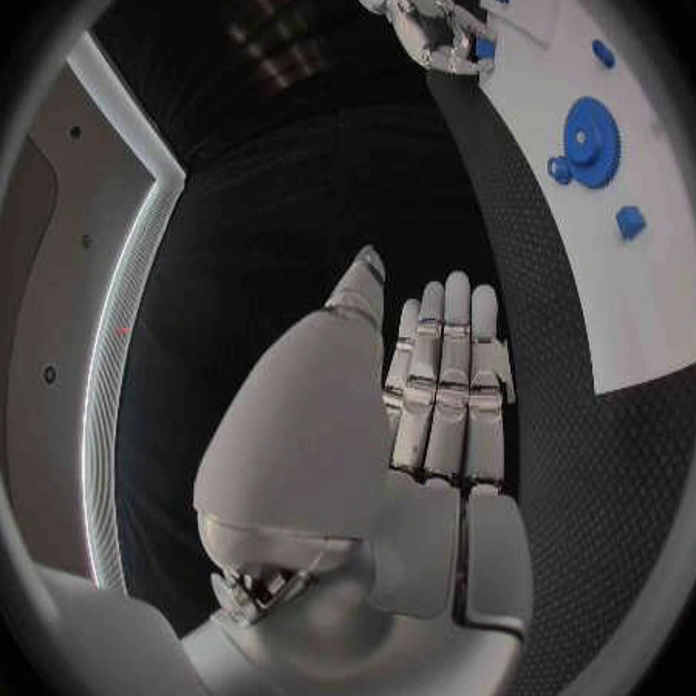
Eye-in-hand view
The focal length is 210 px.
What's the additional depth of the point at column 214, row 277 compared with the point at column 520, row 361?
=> Approx. 79.2 centimeters.
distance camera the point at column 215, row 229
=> Approx. 110.5 centimeters.
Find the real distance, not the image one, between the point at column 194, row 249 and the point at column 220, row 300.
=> Approx. 55.0 centimeters.
